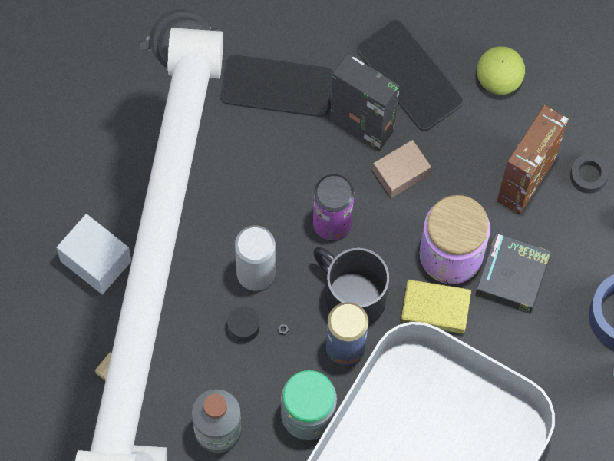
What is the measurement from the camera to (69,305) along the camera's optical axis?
128.15 inches

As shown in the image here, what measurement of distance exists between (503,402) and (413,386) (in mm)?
123

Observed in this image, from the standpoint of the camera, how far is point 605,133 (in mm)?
3340

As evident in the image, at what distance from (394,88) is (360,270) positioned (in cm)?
26.5

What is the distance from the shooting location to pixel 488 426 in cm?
320.5

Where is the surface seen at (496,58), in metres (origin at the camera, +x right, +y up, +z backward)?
(0.263, 0.239, -3.308)

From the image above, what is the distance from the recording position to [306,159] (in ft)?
10.904

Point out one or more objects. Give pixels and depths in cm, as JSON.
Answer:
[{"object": "can", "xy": [333, 207], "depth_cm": 316.1}]

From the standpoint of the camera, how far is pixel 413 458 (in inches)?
125.62

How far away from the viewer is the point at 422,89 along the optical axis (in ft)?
10.987

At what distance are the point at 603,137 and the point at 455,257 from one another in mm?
329

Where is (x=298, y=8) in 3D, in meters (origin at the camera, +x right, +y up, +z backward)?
(-0.013, 0.315, -3.394)

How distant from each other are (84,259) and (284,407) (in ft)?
1.126

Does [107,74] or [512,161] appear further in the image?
[107,74]

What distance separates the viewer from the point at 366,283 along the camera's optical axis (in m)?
3.264

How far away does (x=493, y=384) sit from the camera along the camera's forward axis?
3223 millimetres

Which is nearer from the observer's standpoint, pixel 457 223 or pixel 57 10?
pixel 457 223
